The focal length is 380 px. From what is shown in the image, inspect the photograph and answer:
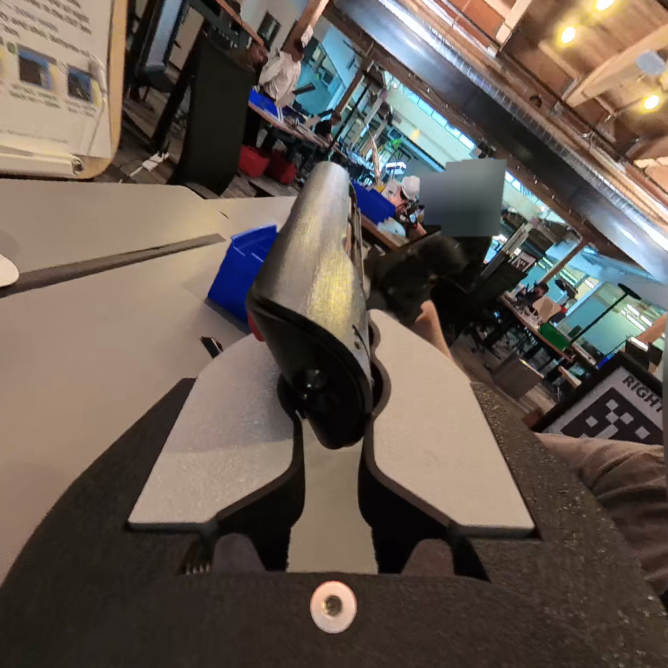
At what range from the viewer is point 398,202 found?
10.512 ft

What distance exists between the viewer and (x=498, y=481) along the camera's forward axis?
0.070 meters

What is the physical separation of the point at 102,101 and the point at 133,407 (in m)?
0.276

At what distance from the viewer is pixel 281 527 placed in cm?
7.5

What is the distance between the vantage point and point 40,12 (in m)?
0.276

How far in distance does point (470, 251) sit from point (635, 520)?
1.057 feet

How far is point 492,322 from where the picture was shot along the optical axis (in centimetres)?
488.7

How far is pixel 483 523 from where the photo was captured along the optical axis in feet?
0.206

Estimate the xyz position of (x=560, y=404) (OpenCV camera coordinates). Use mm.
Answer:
(547, 172, 911)

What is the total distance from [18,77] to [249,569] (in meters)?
0.371

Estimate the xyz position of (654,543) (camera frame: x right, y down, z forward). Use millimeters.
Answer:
(308, 202, 360)

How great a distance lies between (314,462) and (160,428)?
15.21 inches

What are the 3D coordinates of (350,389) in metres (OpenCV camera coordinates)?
(0.004, 0.012, 0.080)

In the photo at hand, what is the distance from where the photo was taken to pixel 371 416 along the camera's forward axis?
87 millimetres

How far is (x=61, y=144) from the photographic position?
317mm

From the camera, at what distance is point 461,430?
0.081m

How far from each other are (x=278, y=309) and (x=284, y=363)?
0.014m
